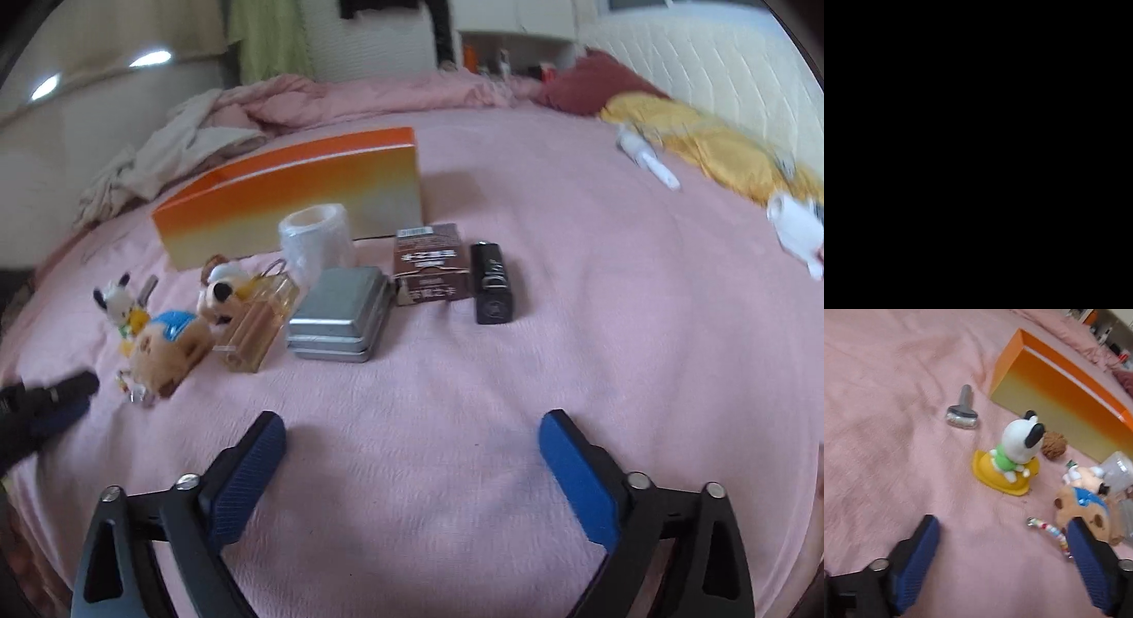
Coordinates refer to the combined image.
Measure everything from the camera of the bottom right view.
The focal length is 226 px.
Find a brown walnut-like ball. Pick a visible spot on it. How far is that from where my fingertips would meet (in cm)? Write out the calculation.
Where the fingertips would meet: pixel (1000, 520), depth ≈ 13.1 cm
Brown walnut-like ball: pixel (1053, 444), depth ≈ 21.0 cm
Ahead = object depth − fingertip depth = 21.0 − 13.1 = 7.9 cm
Right of the fingertips ≈ 5.0 cm
Down from the fingertips ≈ -5.1 cm
Distance = √(ahead² + right² + down²) = √(7.9² + 5.0² + (-5.1)²) = 10.6 cm
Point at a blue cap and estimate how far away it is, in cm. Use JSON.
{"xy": [1084, 497], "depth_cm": 15.8}
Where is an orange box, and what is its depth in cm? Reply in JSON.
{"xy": [1061, 396], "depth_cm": 21.7}
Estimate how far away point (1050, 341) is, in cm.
73.2
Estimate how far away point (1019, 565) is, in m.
0.124
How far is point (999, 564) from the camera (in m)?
0.118
